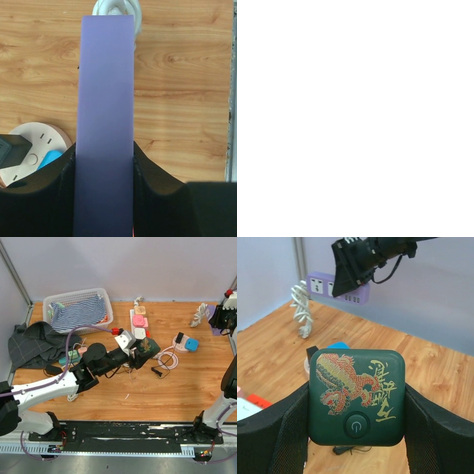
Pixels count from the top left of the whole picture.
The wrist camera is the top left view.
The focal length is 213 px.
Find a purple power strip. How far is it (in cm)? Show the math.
Location: (105, 89)
Endpoints: (77, 125), (133, 126)
Size in pixels = sqrt((133 - 77)^2 + (126 - 125)^2) = 56 px
Real size ≈ 2.9 cm
Distance = focal length * real size / size in pixels = 213 * 2.9 / 56 = 11.0 cm
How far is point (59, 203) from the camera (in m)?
0.08
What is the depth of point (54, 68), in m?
0.32
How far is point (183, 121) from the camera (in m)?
0.30
